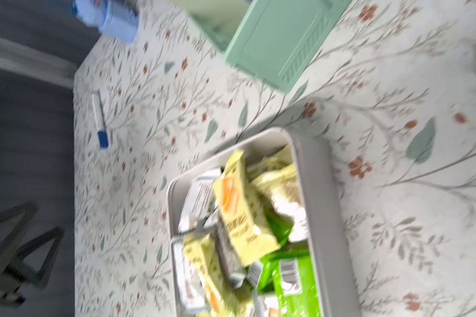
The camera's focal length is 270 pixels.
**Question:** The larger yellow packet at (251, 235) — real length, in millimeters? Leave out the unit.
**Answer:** 80

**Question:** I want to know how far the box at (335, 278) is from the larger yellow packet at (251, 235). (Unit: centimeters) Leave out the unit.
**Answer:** 7.5

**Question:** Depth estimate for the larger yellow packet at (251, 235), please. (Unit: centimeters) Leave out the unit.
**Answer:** 22.9

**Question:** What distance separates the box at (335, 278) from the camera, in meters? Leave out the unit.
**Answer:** 0.219

